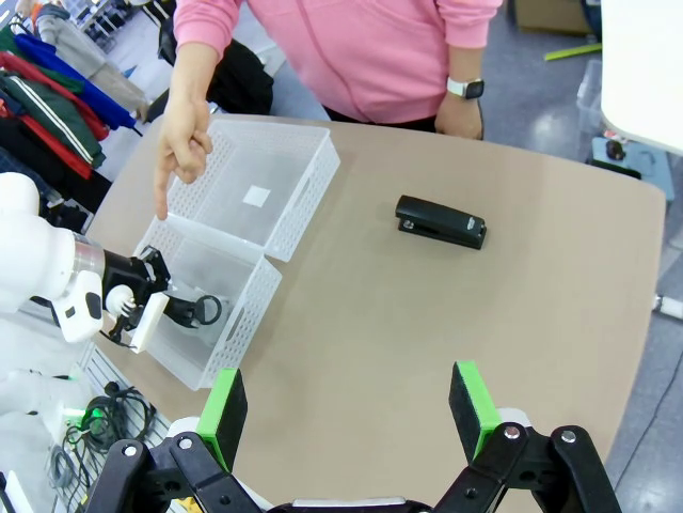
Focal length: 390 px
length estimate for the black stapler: 11.7 cm
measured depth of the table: 47.1 cm
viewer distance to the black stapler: 46.7 cm
